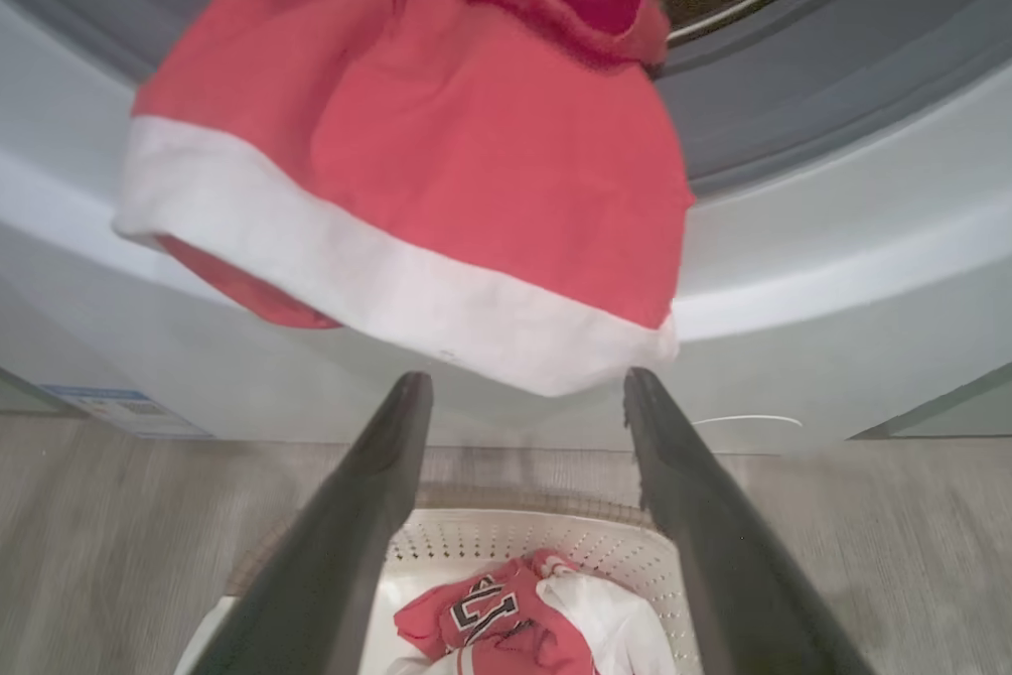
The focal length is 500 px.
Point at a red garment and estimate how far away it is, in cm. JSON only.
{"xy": [407, 175], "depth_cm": 14.9}
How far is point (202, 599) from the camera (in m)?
0.39
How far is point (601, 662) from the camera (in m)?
0.34
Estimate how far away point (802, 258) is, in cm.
22.1
